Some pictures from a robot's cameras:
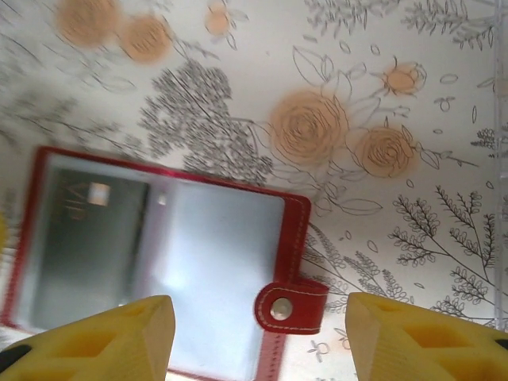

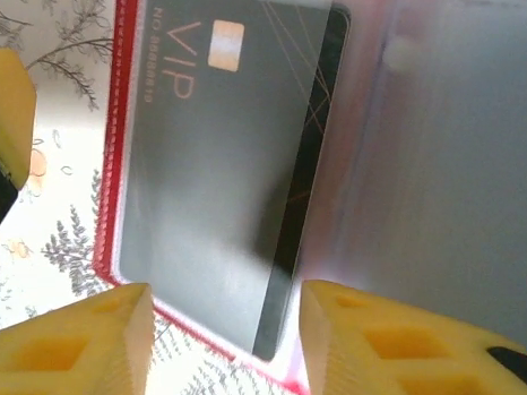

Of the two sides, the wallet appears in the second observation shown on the right.
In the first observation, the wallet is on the left.
